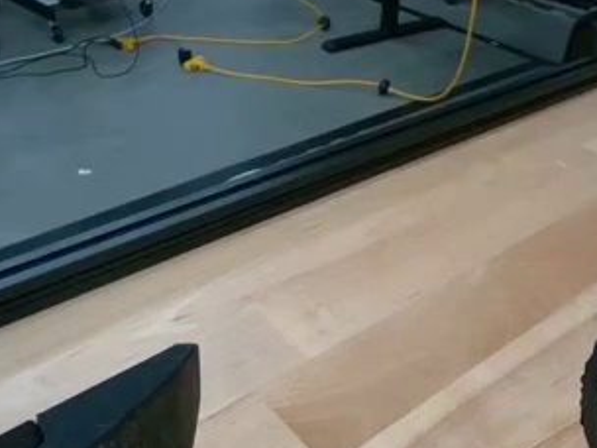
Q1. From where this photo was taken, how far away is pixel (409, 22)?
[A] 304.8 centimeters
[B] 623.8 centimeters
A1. [A] 304.8 centimeters

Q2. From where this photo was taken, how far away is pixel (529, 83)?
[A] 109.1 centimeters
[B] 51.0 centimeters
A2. [B] 51.0 centimeters

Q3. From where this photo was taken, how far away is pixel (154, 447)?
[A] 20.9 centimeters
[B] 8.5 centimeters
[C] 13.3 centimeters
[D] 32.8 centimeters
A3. [B] 8.5 centimeters

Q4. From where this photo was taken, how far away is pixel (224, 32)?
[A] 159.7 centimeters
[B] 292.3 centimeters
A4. [B] 292.3 centimeters

